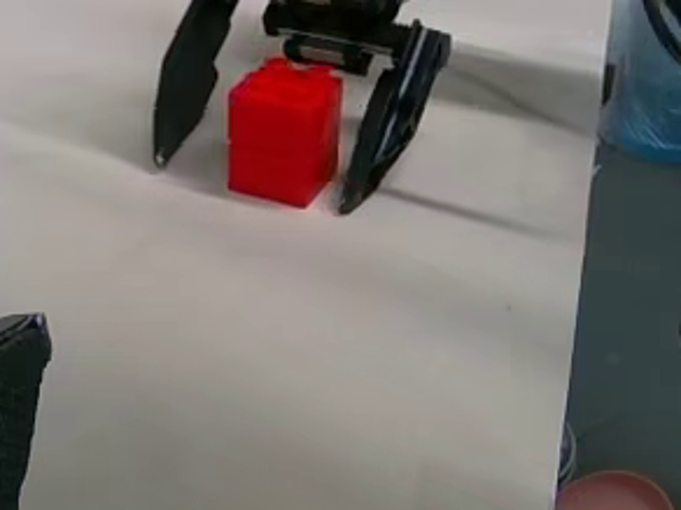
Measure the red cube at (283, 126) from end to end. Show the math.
True size ≈ 4.8 cm
Edges: (278, 200), (288, 61)
Size in pixels = √((288 - 278)² + (200 - 61)²) = 139 px
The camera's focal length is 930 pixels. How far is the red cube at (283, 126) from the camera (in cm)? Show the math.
Depth = focal length × true size / size in pixels = 930 × 4.8 / 139 = 32.1 cm
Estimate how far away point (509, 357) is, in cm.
25.9
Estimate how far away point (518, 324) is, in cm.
27.1
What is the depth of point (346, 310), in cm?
27.3
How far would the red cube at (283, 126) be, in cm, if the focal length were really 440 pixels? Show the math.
Depth = focal length × true size / size in pixels = 440 × 4.8 / 139 = 15.2 cm
